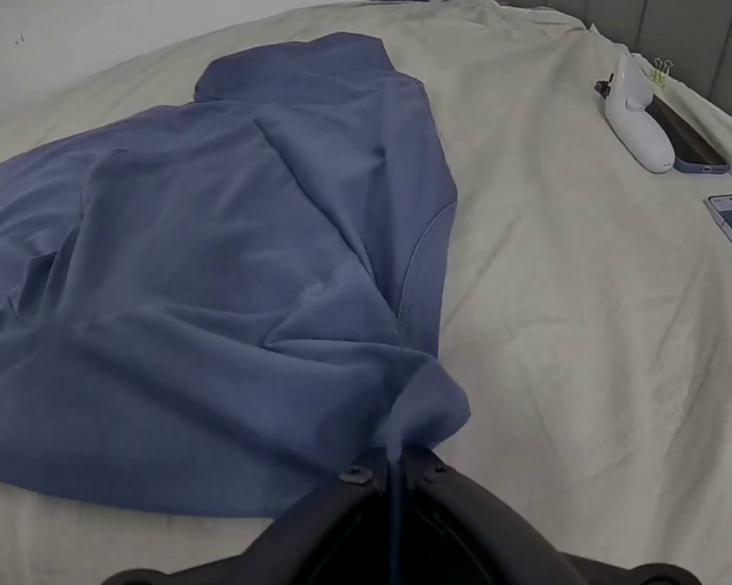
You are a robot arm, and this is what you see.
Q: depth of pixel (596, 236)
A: Approx. 0.174 metres.
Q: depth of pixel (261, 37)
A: Approx. 0.549 metres.
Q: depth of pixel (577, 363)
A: Approx. 0.136 metres.
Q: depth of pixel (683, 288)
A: Approx. 0.146 metres.
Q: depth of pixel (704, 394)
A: Approx. 0.116 metres.
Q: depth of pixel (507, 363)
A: Approx. 0.141 metres.
